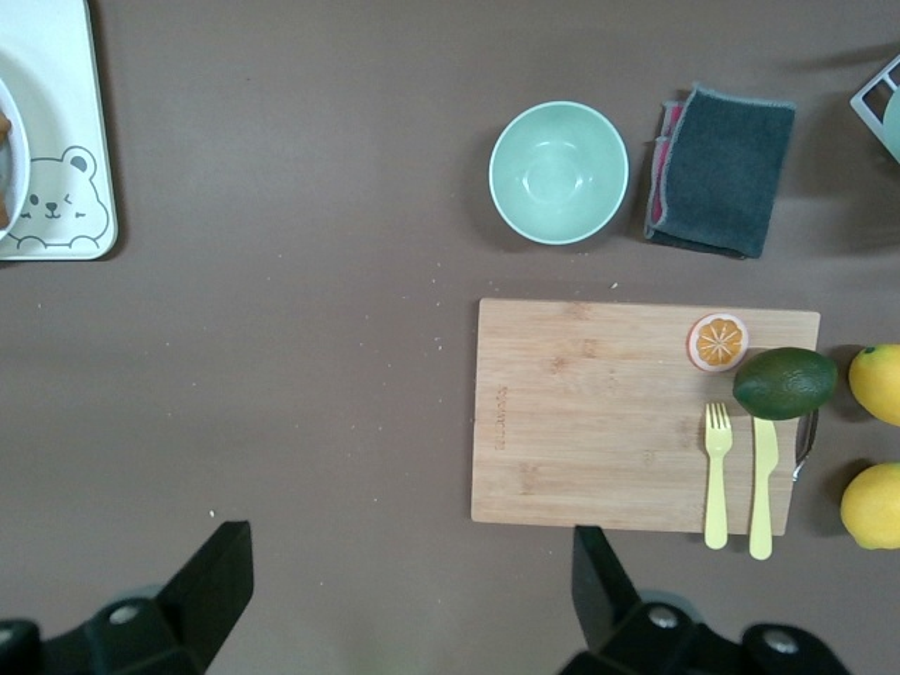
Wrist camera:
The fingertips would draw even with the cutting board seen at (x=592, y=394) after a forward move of 377 mm.
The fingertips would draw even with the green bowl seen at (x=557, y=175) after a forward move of 365 mm.
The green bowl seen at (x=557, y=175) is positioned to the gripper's right.
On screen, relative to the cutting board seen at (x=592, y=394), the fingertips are lower.
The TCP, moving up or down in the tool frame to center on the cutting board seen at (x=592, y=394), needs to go 39 mm down.
